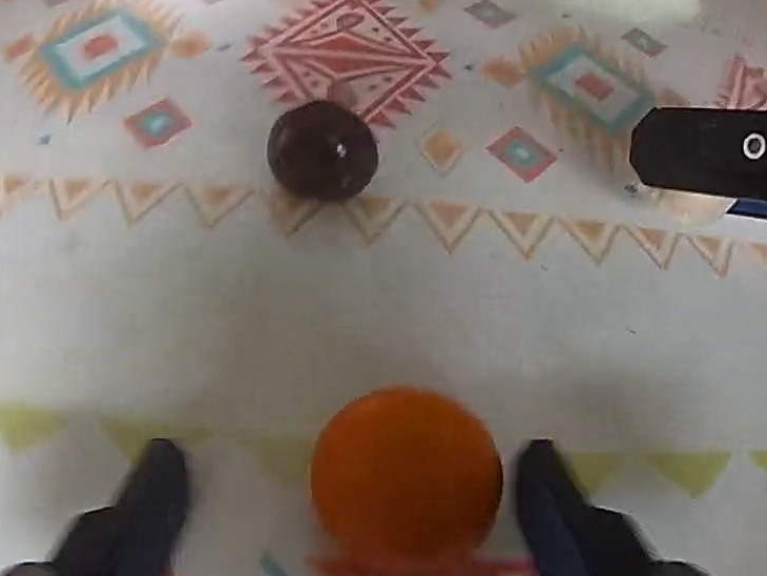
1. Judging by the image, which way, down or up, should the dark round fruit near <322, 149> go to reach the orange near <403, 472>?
down
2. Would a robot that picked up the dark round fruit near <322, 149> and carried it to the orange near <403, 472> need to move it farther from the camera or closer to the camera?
closer
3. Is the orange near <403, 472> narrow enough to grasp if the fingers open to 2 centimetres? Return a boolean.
False
